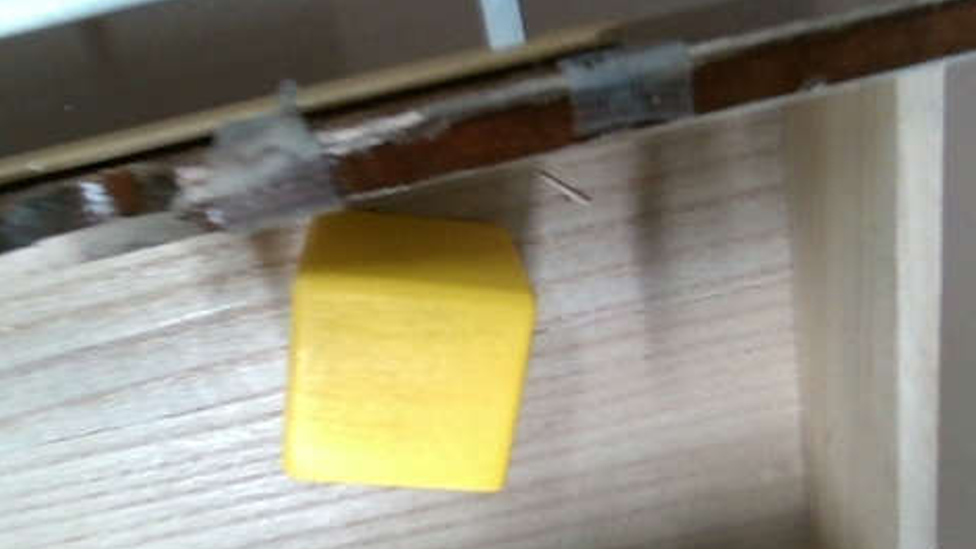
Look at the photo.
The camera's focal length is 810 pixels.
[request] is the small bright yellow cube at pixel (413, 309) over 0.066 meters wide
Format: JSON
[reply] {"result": false}
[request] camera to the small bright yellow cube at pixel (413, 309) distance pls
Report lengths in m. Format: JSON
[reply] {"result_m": 0.165}
